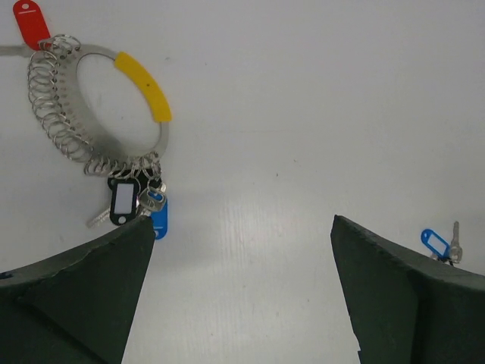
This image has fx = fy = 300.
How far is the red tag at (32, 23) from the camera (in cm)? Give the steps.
True span: about 2.1 cm
Edge pixels: (20, 28), (43, 19)
Span in the image = sqrt((43 - 20)^2 + (28 - 19)^2) = 25 px
Distance from the camera = focal length * true span / span in the image = 300 * 2.1 / 25 = 25.2 cm
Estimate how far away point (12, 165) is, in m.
0.26
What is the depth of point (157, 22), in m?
0.30
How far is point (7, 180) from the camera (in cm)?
25.9
